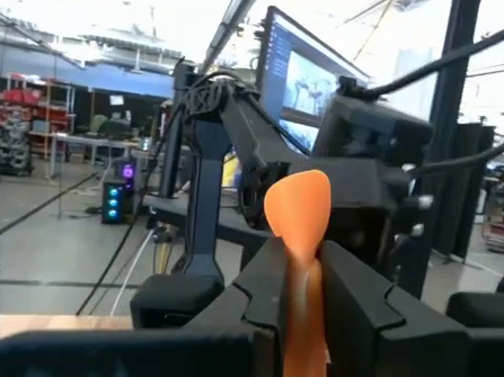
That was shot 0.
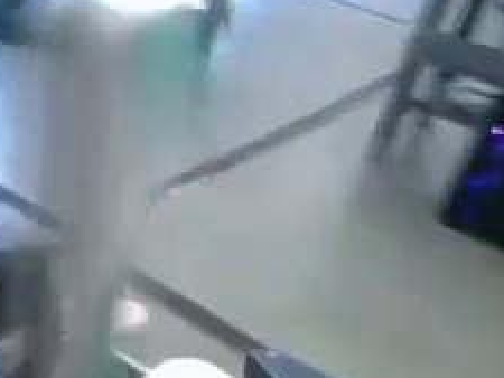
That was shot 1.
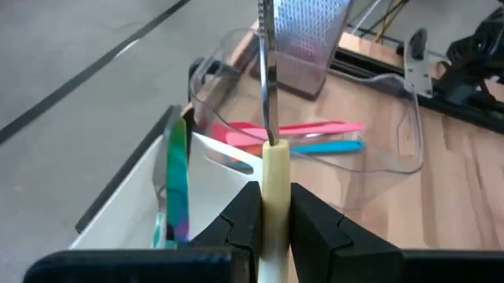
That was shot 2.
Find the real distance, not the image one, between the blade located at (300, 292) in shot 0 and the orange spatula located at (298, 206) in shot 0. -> Just about 24 mm.
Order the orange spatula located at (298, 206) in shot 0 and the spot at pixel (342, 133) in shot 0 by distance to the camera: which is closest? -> The orange spatula located at (298, 206) in shot 0 is nearer.
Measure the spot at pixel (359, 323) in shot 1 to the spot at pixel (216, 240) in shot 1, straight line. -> About 516 mm, straight-line.
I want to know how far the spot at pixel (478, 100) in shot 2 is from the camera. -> It's about 487 mm away.
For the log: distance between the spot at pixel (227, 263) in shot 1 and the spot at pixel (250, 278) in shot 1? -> Roughly 92 mm in a straight line.
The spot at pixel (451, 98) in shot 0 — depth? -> 462 mm.
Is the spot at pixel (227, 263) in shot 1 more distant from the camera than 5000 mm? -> no
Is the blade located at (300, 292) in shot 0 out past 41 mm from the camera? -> yes
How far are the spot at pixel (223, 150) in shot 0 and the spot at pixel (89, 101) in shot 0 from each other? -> 5007 mm or so.
